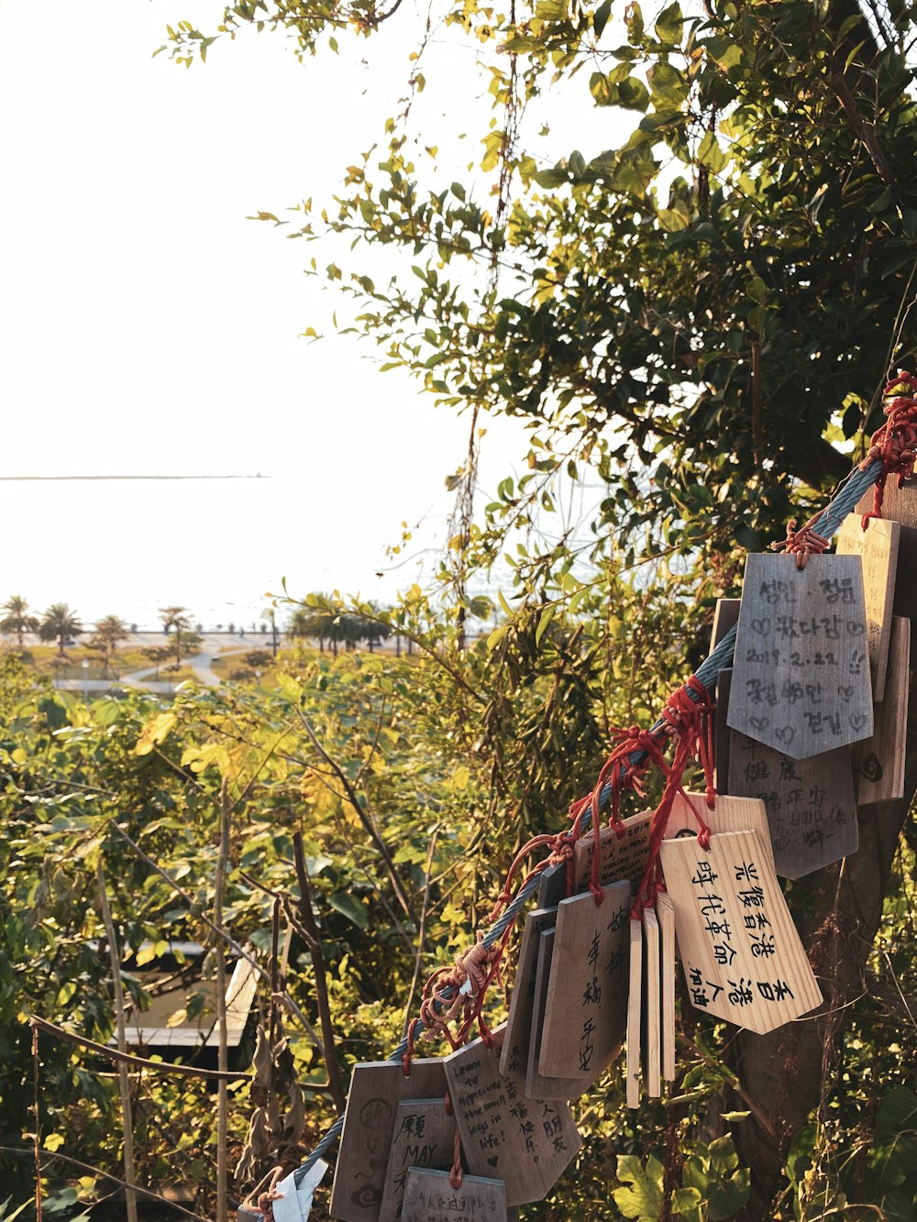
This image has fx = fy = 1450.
what length is the weathered wooden tag near (587, 986)
(A) 5 in (B) 3 in
(A)
Estimate depth: the weathered wooden tag near (587, 986).
(A) 34 in (B) 16 in
(A)
